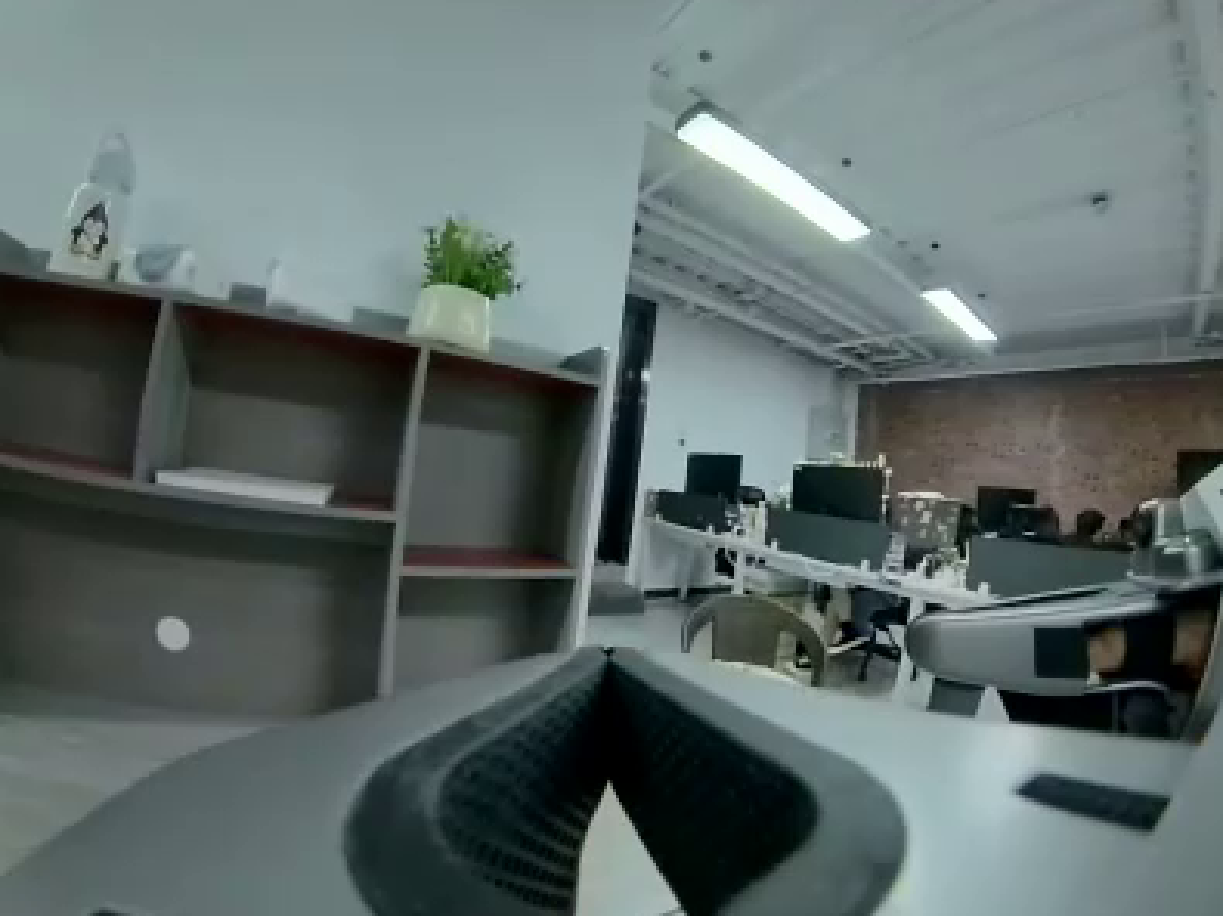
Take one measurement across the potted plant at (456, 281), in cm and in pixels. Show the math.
True size ≈ 11.5 cm
Edges: (424, 276), (509, 290)
Size in pixels = √((509 − 424)² + (290 − 276)²) = 86 px
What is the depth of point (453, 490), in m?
0.679
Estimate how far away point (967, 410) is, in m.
4.280
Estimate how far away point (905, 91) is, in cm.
157.8
